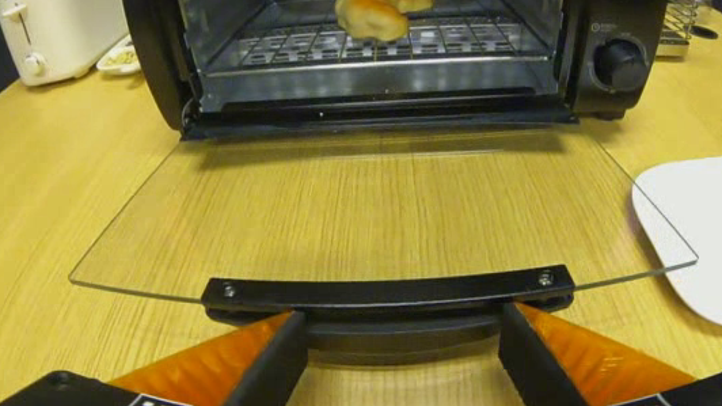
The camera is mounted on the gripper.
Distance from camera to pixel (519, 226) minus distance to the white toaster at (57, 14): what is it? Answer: approximately -13.7 centimeters
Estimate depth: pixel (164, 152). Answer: approximately 28.9 centimeters
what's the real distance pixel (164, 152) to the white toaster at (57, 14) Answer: approximately 27.1 centimeters
